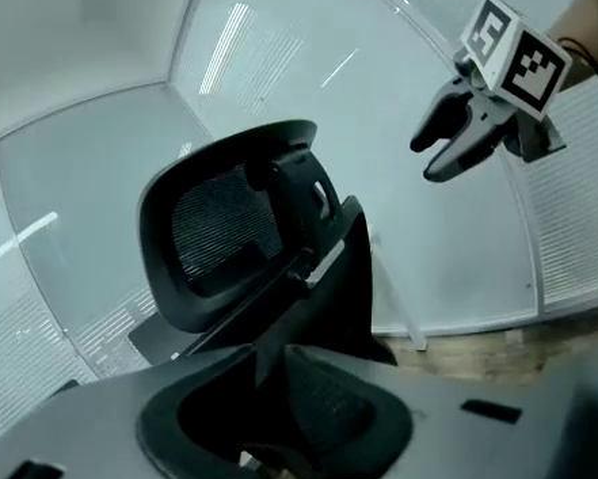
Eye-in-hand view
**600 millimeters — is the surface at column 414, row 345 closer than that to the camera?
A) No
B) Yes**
A

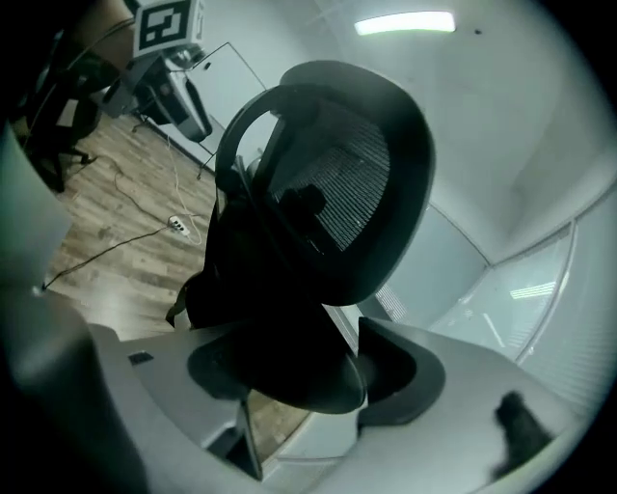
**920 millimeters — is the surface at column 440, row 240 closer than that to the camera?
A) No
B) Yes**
A

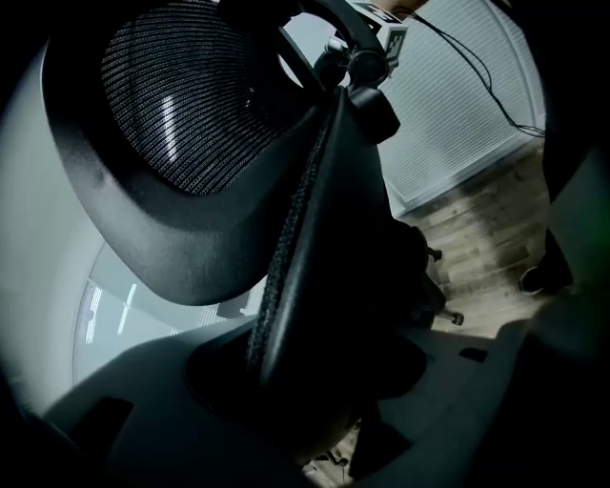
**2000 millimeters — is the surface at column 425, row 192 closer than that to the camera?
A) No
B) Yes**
B

